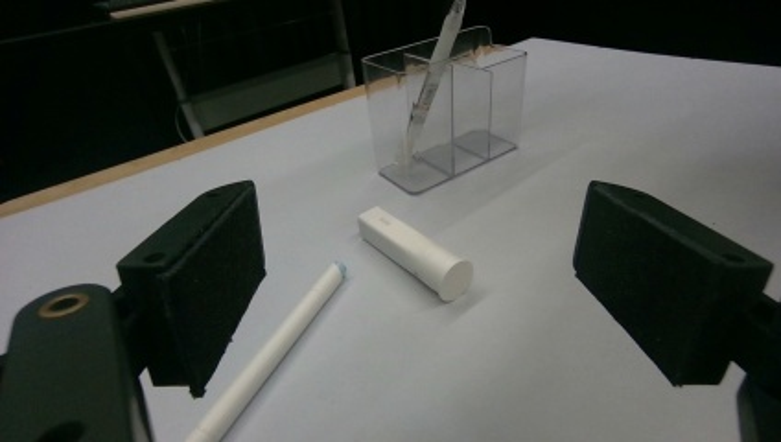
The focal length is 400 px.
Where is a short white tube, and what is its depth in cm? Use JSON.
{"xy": [415, 253], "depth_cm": 24.5}
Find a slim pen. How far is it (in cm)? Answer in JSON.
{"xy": [426, 87], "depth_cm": 28.7}
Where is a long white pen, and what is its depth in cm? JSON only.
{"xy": [277, 348], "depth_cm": 21.2}
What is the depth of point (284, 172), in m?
0.398
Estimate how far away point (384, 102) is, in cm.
30.9
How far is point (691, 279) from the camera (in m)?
0.070
